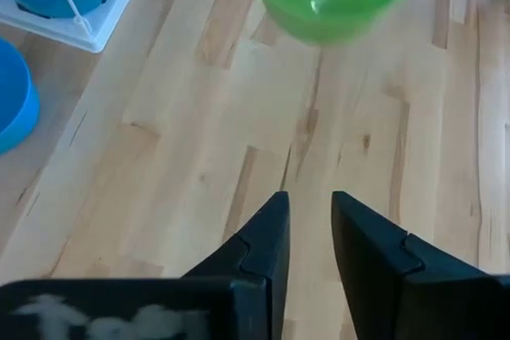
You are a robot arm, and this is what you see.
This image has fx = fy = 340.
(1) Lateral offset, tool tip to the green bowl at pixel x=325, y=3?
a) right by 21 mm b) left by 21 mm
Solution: a
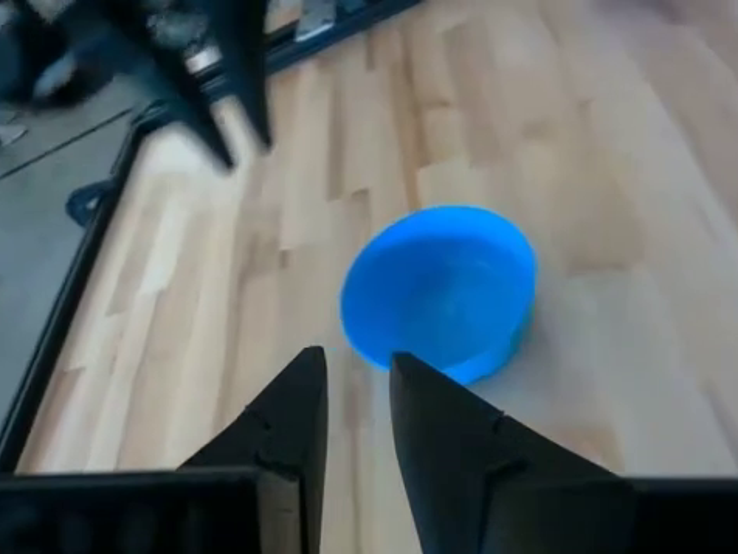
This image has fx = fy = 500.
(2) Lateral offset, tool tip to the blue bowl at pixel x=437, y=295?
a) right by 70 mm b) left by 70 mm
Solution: a
